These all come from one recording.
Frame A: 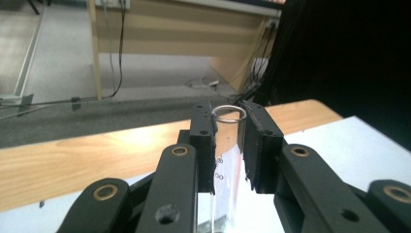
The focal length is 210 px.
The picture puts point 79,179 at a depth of 24.8 cm.
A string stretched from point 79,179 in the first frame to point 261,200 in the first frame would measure 22.0 cm.
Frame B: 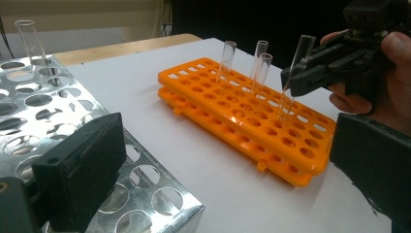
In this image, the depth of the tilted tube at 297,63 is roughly 22.6 cm.
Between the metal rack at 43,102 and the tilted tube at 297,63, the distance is 24.5 cm.
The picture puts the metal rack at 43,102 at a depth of 17.5 cm.
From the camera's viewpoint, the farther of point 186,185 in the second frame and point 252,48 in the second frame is point 252,48 in the second frame.
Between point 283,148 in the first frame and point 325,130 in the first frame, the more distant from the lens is point 325,130 in the first frame.
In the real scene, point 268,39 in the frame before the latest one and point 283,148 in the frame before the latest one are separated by 172.7 cm, point to point.
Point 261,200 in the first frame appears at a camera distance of 25.6 cm.
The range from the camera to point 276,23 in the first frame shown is 155.1 cm.
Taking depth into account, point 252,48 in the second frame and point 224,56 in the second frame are 105.2 cm apart.
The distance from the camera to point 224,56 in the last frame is 26.9 cm.
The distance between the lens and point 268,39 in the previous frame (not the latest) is 162.2 cm.
